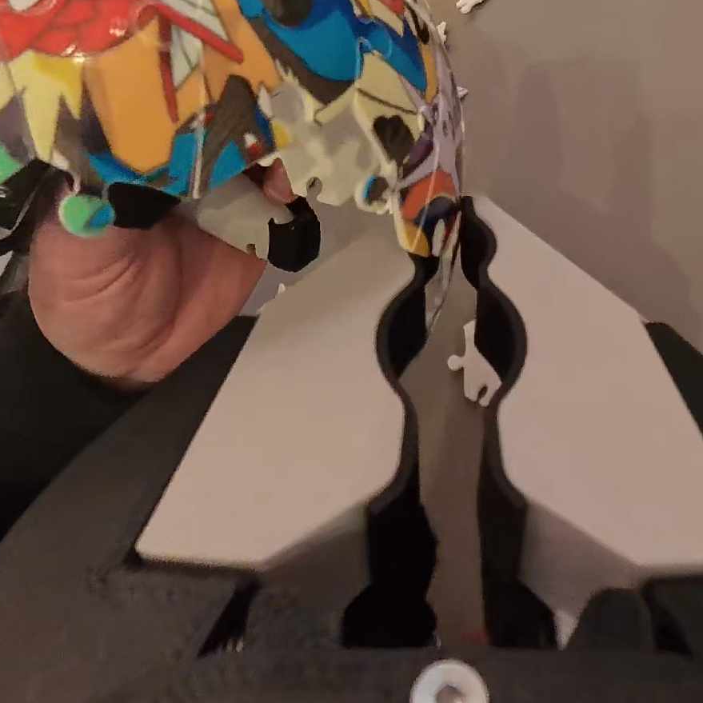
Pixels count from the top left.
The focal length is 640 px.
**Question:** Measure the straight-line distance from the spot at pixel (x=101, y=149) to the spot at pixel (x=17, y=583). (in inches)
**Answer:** 1.8 in

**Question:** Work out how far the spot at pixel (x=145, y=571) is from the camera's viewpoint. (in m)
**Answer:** 0.070 m

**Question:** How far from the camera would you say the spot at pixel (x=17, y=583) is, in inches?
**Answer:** 2.8 in

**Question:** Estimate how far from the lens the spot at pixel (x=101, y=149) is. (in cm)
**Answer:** 7.7 cm

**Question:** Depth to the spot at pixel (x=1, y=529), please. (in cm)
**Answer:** 36.5 cm

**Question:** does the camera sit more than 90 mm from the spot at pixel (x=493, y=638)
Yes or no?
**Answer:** Yes

